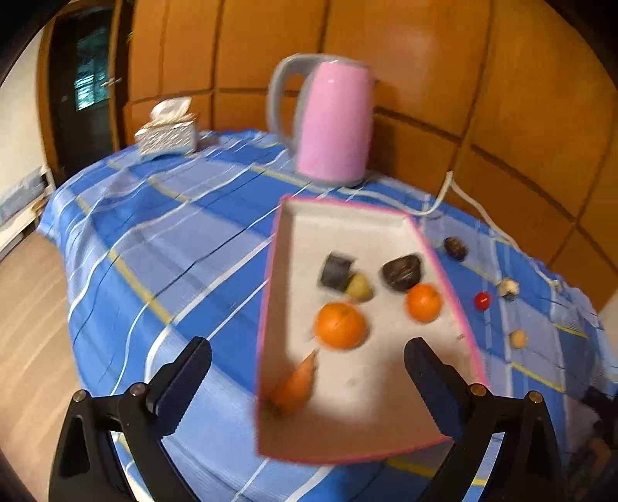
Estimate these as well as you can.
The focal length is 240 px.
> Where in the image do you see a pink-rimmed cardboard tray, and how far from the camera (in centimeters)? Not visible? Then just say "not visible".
(380, 360), 19 centimeters
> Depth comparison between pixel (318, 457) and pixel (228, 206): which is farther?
pixel (228, 206)
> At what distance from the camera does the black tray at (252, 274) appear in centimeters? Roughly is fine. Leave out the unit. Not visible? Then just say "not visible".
not visible
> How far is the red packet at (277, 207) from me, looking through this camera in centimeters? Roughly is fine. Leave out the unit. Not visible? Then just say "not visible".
not visible
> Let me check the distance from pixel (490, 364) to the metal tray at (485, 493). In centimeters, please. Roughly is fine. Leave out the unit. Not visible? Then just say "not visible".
not visible
